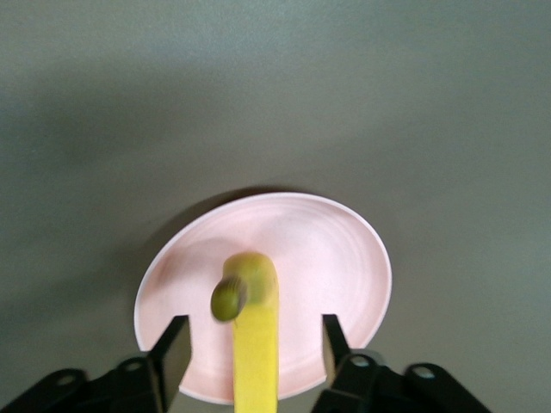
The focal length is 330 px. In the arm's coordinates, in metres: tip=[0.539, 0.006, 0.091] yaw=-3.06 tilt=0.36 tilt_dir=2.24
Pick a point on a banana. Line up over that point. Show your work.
Banana: at (245, 297)
Where the gripper would land: (244, 281)
Offset right in the image ~ -0.002 m
Offset up in the image ~ 0.007 m, ignoring height (the point only appears below the landing spot because of the viewpoint)
Image right, in the arm's axes = (cos(yaw), sin(yaw)) = (cos(-3.06), sin(-3.06)) = (-0.997, -0.082)
Image up, in the arm's axes = (-sin(yaw), cos(yaw)) = (0.082, -0.997)
Move = offset right * image right + offset up * image up = -0.002 * (-0.997, -0.082) + 0.007 * (0.082, -0.997) = (0.003, -0.007) m
New position = tip + move = (0.539, 0.006) + (0.003, -0.007) = (0.542, -0.001) m
Distance to move = sqrt(0.003**2 + (-0.007)**2) = 0.008 m
Already lined up (within 0.02 m)? 0.008 < 0.02, so yes
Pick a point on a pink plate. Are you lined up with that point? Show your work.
Pink plate: at (328, 254)
Where the gripper would land: (244, 281)
Offset right in the image ~ 0.069 m
Offset up in the image ~ -0.016 m, ignoring height (the point only appears above the landing spot because of the viewpoint)
Image right, in the arm's axes = (cos(yaw), sin(yaw)) = (cos(-3.06), sin(-3.06)) = (-0.997, -0.082)
Image up, in the arm's axes = (-sin(yaw), cos(yaw)) = (0.082, -0.997)
Move = offset right * image right + offset up * image up = 0.069 * (-0.997, -0.082) + (-0.016) * (0.082, -0.997) = (-0.070, 0.010) m
New position = tip + move = (0.539, 0.006) + (-0.070, 0.010) = (0.469, 0.016) m
Distance to move = sqrt((-0.070)**2 + 0.010**2) = 0.071 m
Lined up (within 0.02 m)? 0.071 >= 0.02, so no
